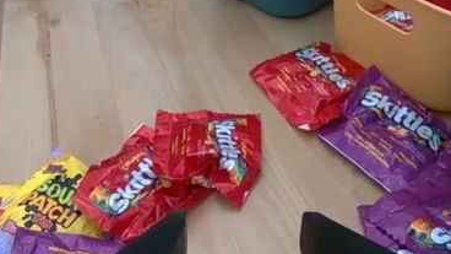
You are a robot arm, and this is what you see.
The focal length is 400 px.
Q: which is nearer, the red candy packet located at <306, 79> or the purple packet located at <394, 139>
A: The purple packet is the nearer one.
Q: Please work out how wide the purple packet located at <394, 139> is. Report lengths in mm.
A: About 72 mm across.
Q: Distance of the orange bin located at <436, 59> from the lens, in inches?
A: Maybe 9.3 in.
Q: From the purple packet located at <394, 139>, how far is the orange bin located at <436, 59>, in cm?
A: Around 5.3 cm.
